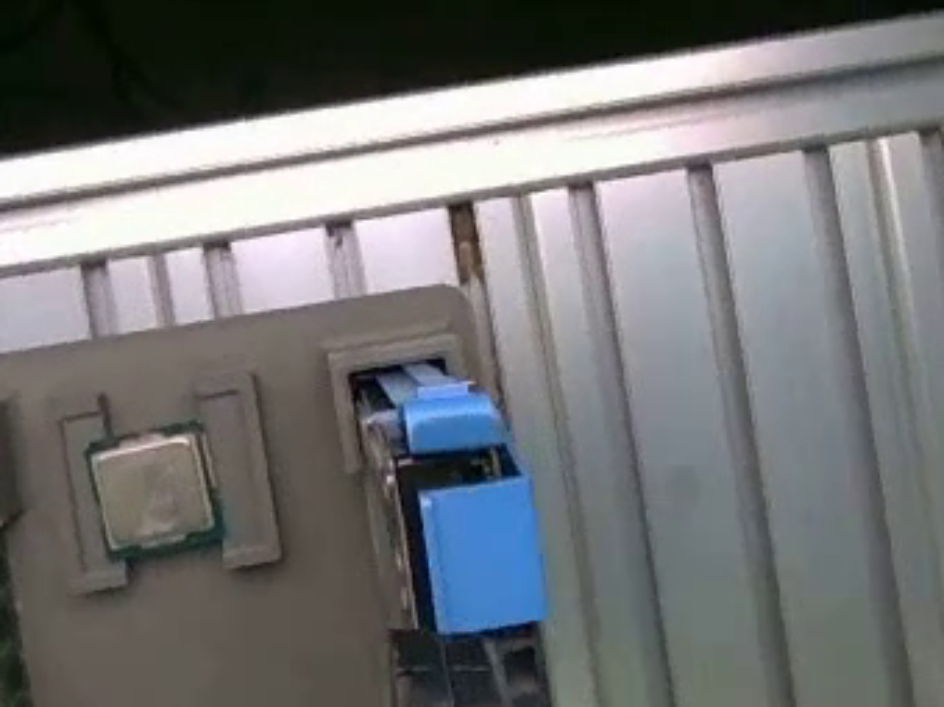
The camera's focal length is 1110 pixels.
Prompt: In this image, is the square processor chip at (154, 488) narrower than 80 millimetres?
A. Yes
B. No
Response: A.

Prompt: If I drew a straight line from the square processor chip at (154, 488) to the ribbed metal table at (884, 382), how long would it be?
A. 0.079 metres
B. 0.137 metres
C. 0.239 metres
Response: C.

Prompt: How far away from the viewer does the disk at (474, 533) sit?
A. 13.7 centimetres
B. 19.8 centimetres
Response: B.

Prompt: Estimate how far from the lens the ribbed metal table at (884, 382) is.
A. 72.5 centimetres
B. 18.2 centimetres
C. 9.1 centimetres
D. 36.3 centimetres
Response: D.

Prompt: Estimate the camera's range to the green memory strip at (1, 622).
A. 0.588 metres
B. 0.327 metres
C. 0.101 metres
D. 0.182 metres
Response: B.

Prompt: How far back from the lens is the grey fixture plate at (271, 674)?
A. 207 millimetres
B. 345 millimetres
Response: B.

